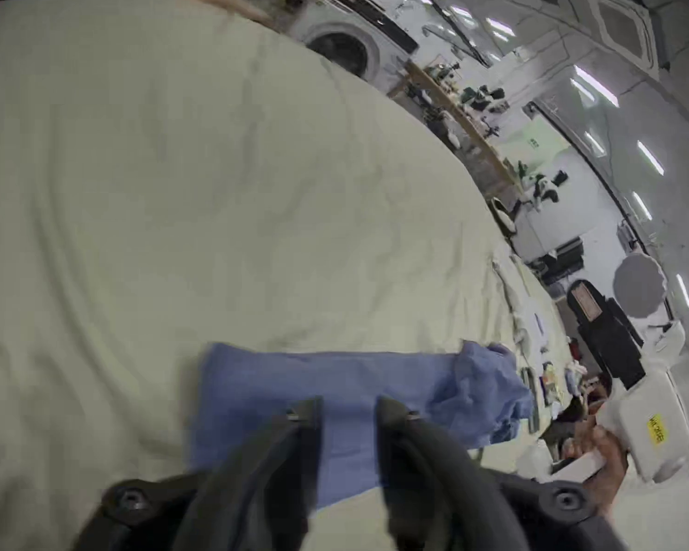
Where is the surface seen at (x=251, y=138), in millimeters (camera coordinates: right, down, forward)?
(-104, -154, 260)

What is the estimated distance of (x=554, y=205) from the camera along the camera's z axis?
360.2 centimetres

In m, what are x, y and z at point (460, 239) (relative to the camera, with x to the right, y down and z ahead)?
(0.253, -0.080, 0.539)

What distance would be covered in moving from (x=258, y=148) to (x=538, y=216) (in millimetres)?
5132

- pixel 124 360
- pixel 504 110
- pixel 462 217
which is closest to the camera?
pixel 124 360

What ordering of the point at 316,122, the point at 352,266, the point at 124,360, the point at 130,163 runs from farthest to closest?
the point at 316,122 → the point at 352,266 → the point at 130,163 → the point at 124,360

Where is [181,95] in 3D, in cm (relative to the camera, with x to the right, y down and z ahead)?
(-18.2, -20.3, 21.4)

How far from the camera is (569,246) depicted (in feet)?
14.812

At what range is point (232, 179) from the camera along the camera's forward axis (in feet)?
0.726

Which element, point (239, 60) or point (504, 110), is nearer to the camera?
point (239, 60)

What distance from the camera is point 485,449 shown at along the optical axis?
0.293 m

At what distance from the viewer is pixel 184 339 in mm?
144

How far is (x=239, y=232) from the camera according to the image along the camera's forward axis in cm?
20.6

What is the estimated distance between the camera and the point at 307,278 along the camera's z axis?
234 mm

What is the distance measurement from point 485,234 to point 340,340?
683 millimetres

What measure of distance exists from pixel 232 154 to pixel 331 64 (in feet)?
2.096

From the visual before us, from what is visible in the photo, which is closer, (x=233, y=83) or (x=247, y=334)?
(x=247, y=334)

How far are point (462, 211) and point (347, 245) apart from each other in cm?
50.3

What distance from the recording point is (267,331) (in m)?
0.186

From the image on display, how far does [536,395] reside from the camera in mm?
500

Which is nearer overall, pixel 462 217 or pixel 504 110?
pixel 462 217

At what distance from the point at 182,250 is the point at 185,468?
5.70 inches

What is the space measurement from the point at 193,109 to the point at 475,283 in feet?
1.797
